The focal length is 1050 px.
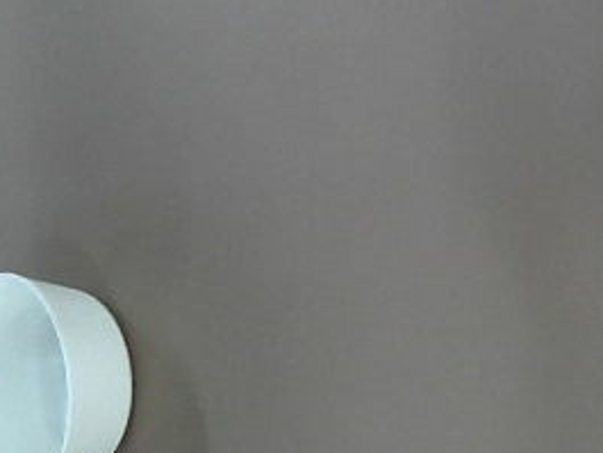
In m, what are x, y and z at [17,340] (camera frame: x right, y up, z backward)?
(-0.153, -0.062, -0.588)

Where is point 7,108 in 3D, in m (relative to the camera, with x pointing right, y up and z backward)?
(-0.170, 0.069, -0.641)

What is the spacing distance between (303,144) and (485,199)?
101 mm

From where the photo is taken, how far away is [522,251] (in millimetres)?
381

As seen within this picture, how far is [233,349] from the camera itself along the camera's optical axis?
1.628ft

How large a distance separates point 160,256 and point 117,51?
11.2 centimetres

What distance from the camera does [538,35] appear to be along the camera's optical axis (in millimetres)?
377

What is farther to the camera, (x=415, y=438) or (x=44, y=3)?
(x=44, y=3)

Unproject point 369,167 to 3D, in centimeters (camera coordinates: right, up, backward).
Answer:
(2.8, 2.4, -43.6)

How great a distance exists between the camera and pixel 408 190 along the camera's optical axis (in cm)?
42.0

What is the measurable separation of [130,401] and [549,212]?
0.884 ft

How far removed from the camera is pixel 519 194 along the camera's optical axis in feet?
1.25

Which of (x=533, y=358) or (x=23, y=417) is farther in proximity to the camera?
(x=23, y=417)

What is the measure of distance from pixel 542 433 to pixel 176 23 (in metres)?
0.28

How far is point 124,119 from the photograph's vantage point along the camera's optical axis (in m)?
0.56

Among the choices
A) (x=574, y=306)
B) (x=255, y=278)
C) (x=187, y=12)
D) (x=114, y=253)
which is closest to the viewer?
(x=574, y=306)

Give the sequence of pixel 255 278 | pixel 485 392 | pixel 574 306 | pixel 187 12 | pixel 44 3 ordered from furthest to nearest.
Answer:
1. pixel 44 3
2. pixel 187 12
3. pixel 255 278
4. pixel 485 392
5. pixel 574 306

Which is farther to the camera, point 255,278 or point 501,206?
point 255,278

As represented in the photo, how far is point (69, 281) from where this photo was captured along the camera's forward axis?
595 millimetres

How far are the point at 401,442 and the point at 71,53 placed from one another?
299mm

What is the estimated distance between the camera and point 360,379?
0.44 metres

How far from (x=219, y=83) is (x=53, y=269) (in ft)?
0.56

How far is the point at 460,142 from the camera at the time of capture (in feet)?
1.32
